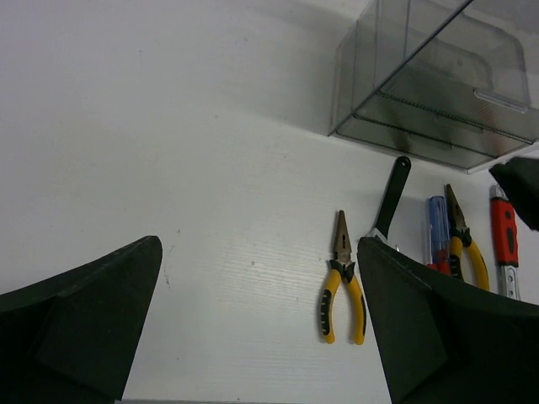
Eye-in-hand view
**Do I correct left or right to get aligned with the pliers at pixel <341, 265>?
A) right B) left**
A

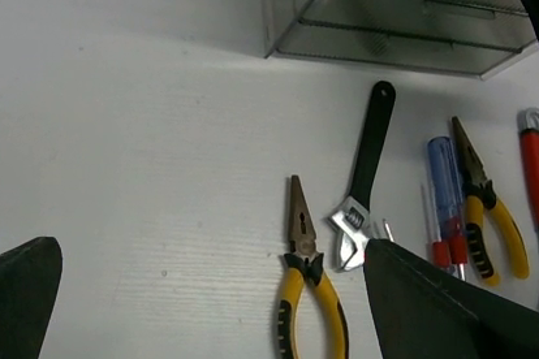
**Do I correct left or right to get aligned with the screwdriver at pixel <445, 178>?
A) left B) right**
B

